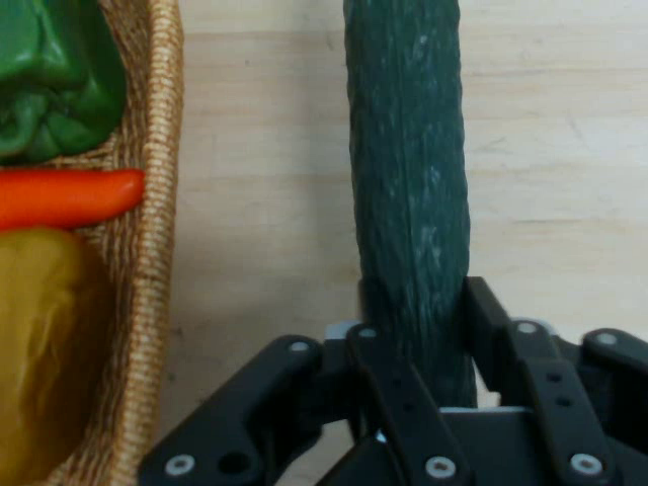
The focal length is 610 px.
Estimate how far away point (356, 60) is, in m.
0.19
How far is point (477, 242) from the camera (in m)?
0.26
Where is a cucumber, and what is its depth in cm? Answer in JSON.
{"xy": [403, 65], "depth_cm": 18.2}
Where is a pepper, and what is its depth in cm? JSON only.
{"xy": [62, 68], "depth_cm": 22.5}
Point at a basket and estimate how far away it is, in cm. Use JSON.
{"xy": [145, 248], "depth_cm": 19.3}
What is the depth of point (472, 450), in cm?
10.7
